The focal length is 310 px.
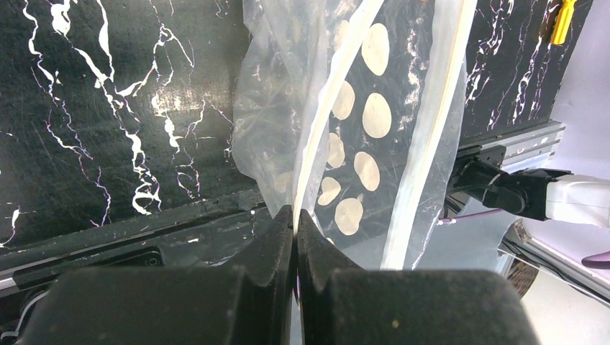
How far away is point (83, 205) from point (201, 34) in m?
0.194

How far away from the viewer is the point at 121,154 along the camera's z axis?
0.287 metres

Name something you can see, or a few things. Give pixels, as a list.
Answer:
- bag (360, 129)
- zipper (430, 129)

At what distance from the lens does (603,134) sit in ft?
1.941

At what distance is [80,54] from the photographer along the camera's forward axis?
0.242 m

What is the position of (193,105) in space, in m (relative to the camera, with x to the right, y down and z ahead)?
(-0.102, -0.067, 0.298)

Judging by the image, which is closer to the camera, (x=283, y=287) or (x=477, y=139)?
(x=283, y=287)

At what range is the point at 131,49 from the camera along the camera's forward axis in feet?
0.838

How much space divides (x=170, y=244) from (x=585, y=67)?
787 millimetres

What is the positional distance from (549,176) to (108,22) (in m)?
0.545

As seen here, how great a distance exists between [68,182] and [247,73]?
192 mm

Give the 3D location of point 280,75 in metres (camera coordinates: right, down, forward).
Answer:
(-0.019, -0.103, 0.318)

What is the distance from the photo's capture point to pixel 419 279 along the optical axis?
0.033m

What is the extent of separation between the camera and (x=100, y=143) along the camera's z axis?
27.5 centimetres

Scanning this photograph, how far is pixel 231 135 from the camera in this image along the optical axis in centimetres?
32.9

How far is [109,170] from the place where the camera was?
28.9cm

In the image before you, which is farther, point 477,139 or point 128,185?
point 477,139

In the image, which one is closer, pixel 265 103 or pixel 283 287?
pixel 283 287
